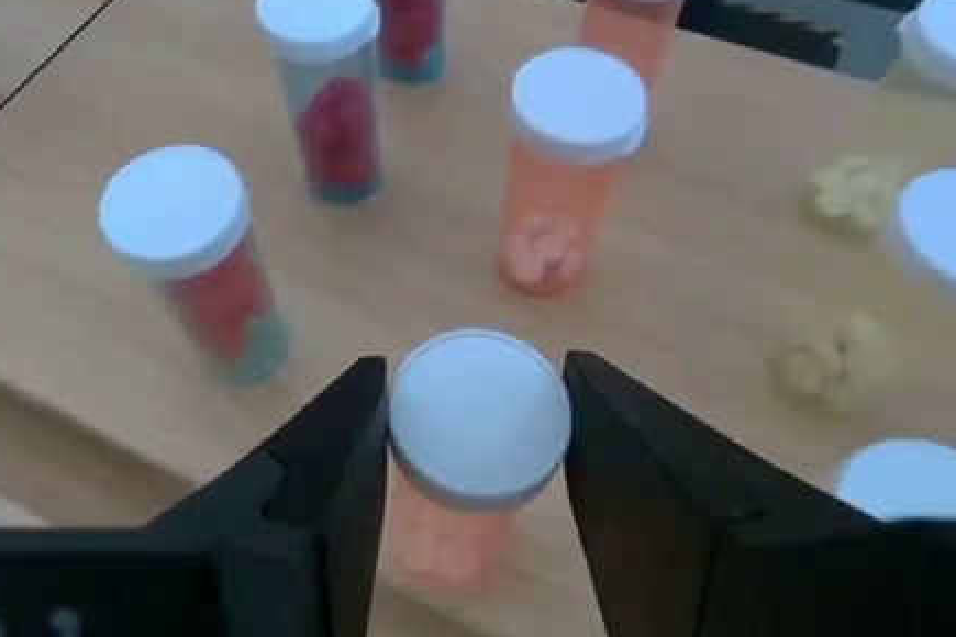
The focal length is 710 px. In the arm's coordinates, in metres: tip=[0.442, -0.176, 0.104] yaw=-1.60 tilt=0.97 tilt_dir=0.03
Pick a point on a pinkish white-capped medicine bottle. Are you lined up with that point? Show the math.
Pinkish white-capped medicine bottle: pixel (464, 506)
Spot straight below the gripper: (473, 385)
Error right in the picture ≈ -0.001 m
Error up in the picture ≈ -0.020 m
Picture right, in the arm's axes = (cos(yaw), sin(yaw)) = (cos(-1.60), sin(-1.60)) = (-0.029, -1.000)
Picture up, in the arm's axes = (-sin(yaw), cos(yaw)) = (1.000, -0.029)
Move = error right × picture right + error up × picture up = -0.001 × (-0.029, -1.000) + (-0.020) × (1.000, -0.029) = (-0.020, 0.002) m
New position = tip + move = (0.442, -0.176) + (-0.020, 0.002) = (0.422, -0.174) m
Distance to move = √((-0.020)² + 0.002²) = 0.02010 m
Lined up (within 0.02 m)? 0.02010 ≥ 0.02, so no
